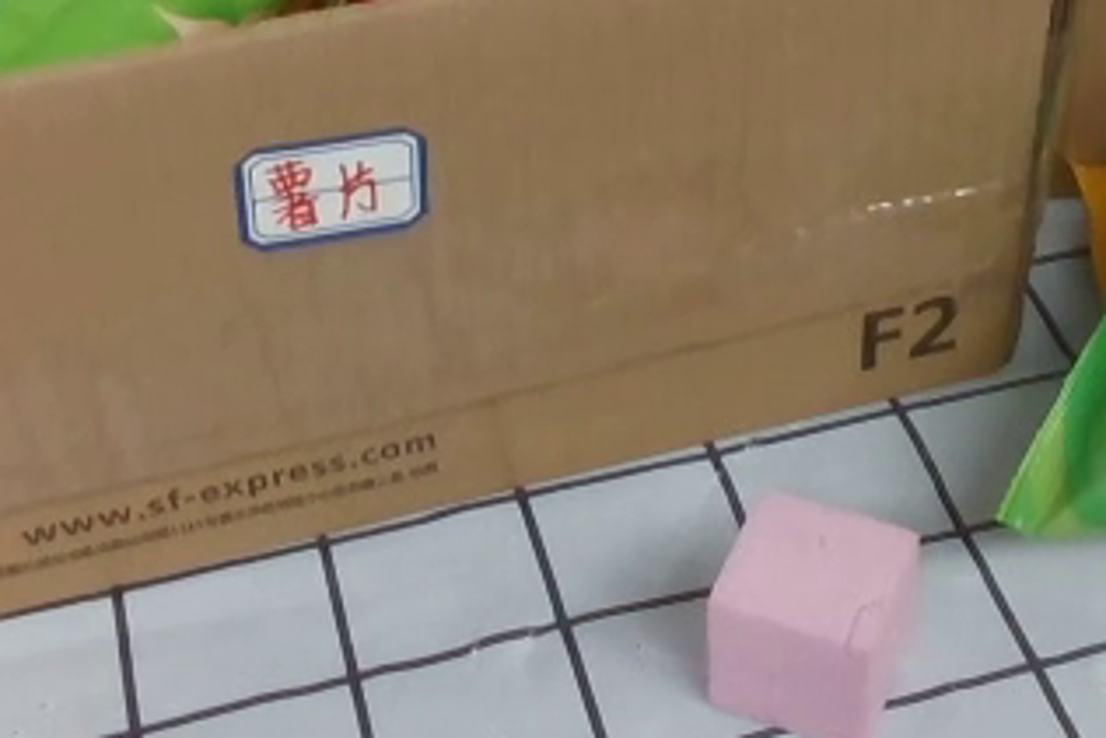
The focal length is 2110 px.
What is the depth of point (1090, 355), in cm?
46.8
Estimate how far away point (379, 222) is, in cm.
43.2
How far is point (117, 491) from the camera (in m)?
0.465
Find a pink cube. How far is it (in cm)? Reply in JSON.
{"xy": [817, 582], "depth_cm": 44.0}
